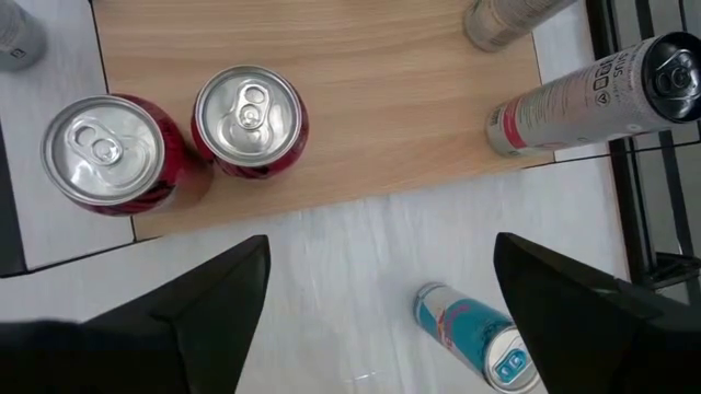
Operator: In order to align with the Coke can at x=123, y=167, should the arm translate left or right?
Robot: left
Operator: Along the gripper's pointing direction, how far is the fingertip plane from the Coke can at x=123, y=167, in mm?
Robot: around 72 millimetres
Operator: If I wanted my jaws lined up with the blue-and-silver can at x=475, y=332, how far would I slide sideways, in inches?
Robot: right 3.4 inches
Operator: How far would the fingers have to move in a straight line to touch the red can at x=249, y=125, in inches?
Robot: around 4.5 inches
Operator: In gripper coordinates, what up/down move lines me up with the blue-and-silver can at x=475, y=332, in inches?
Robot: down 5.4 inches
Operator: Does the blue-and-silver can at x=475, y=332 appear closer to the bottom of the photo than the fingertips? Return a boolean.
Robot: true
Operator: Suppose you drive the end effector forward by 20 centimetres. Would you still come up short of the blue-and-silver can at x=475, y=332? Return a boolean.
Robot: false
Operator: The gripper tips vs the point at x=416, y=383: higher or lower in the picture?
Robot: higher
